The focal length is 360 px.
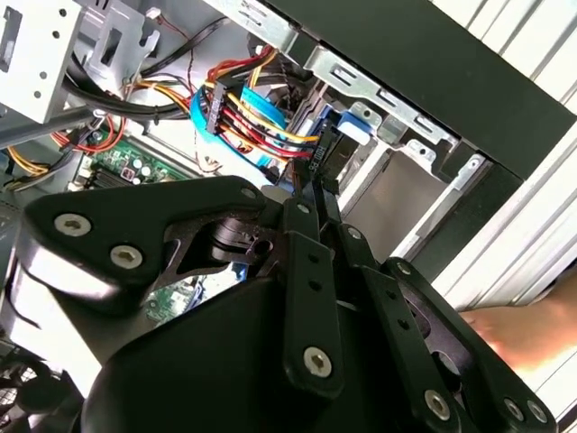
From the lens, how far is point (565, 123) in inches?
6.43

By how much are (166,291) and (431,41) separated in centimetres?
35.4

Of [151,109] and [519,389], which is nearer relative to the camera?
[519,389]

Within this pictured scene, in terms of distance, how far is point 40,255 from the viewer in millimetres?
64

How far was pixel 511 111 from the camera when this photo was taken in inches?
6.38

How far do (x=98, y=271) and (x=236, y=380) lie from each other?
0.031m

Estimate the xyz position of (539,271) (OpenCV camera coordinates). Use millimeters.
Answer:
(292, 66, 408)

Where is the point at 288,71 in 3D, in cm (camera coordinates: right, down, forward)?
(0.1, -10.4, 25.9)

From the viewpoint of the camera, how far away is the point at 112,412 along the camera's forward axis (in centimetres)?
5.0

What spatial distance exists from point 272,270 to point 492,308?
16.50 inches

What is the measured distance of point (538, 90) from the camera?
15.9 centimetres

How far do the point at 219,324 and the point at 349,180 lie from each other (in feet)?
0.467

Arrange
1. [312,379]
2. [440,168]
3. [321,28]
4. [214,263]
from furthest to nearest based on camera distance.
[440,168], [321,28], [214,263], [312,379]

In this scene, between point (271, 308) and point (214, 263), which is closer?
point (271, 308)

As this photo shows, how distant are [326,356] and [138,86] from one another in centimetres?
27.4

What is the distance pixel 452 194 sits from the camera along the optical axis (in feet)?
0.606

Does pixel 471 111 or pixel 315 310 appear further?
pixel 471 111

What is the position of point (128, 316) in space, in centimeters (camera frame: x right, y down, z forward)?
(-3.2, 2.0, 7.1)

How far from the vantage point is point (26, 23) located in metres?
0.160

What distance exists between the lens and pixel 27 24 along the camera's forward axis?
16.0 centimetres

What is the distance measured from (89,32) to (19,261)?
0.305 metres

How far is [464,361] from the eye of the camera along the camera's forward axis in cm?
9.5

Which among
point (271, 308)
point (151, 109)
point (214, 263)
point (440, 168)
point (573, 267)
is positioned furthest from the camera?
point (573, 267)
